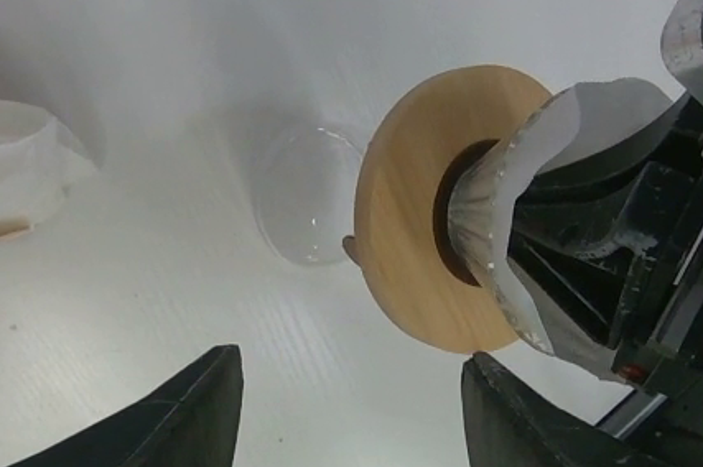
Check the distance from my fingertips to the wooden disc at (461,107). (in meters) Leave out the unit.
0.141

